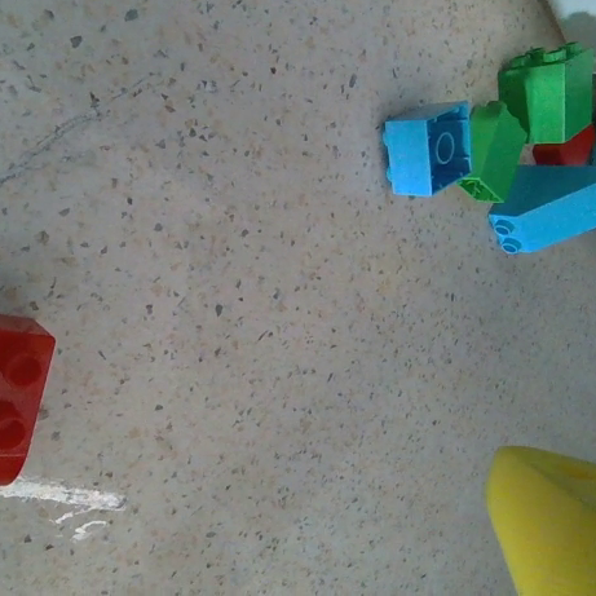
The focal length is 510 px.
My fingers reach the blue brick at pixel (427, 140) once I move 7.4 cm right, 3.4 cm up and 13.5 cm forward.
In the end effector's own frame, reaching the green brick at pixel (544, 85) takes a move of 15.0 cm right, 4.9 cm up and 19.8 cm forward.
